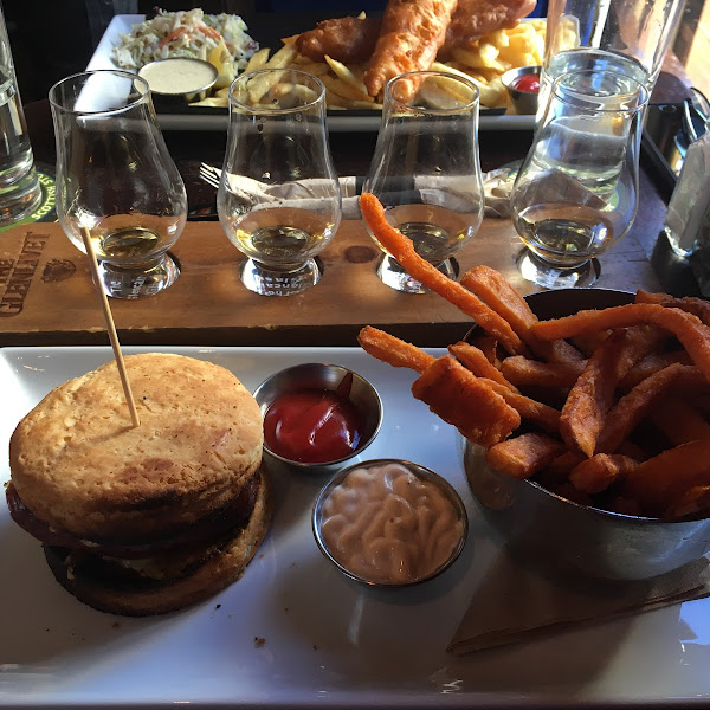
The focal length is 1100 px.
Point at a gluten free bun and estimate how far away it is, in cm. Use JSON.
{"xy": [142, 483], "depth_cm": 43.1}
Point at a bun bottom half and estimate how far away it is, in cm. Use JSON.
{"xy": [167, 588], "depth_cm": 44.5}
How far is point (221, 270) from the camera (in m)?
0.581
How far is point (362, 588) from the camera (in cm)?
45.3
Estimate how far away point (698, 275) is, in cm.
58.7
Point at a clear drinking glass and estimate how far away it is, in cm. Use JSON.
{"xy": [116, 179], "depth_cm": 55.5}
